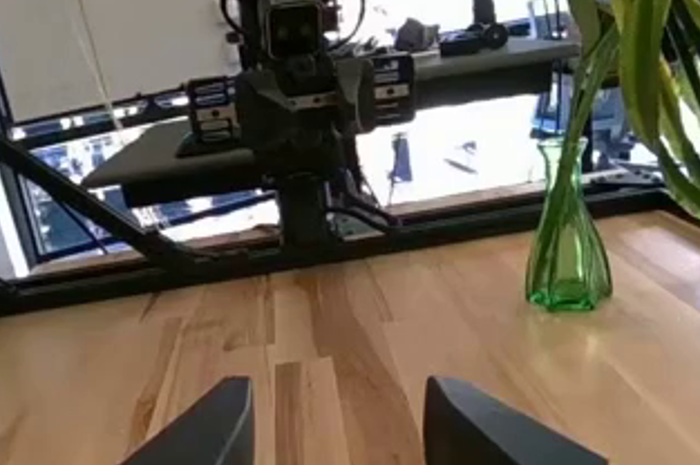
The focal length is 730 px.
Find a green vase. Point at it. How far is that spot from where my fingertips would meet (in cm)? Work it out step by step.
Where the fingertips would meet: pixel (351, 409), depth ≈ 10.9 cm
Green vase: pixel (566, 278), depth ≈ 57.0 cm
Ahead = object depth - fingertip depth = 57.0 - 10.9 = 46.1 cm
Right of the fingertips ≈ 21.4 cm
Down from the fingertips ≈ -2.4 cm
Total distance = √(ahead² + right² + down²) = √(46.1² + 21.4² + (-2.4)²) = 50.9 cm
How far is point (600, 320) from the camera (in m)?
0.538
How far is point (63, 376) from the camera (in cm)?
60.1
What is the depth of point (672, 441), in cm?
39.1
